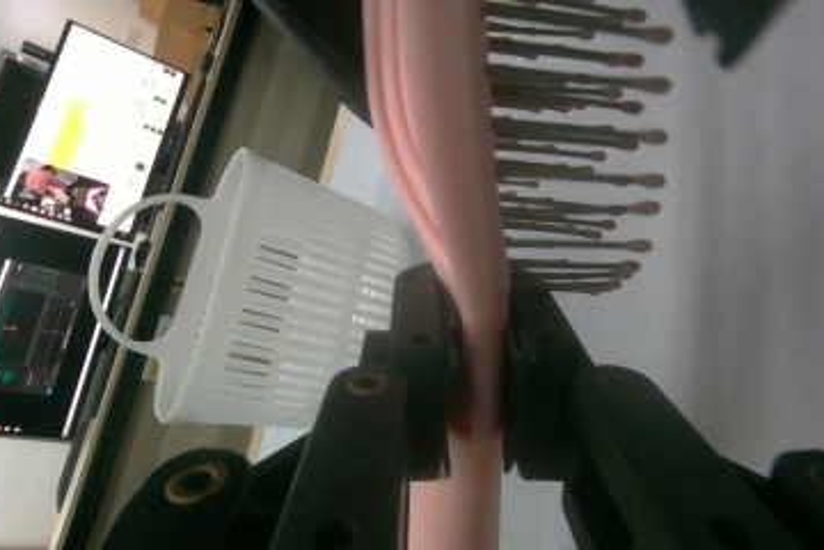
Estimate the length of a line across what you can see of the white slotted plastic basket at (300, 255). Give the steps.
Actual size ≈ 12.2 cm
Edge pixels: (174, 419), (296, 175)
Apparent size = √((296 - 174)² + (419 - 175)²) = 273 px
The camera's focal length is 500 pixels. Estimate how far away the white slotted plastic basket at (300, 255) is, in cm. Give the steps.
Distance = focal length × actual size / apparent size = 500 × 12.2 / 273 = 22.3 cm
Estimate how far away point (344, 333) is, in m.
0.229
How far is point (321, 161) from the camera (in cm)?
154.4
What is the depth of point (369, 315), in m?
0.236
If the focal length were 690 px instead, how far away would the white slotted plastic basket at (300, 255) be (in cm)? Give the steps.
Distance = focal length × actual size / apparent size = 690 × 12.2 / 273 = 30.8 cm
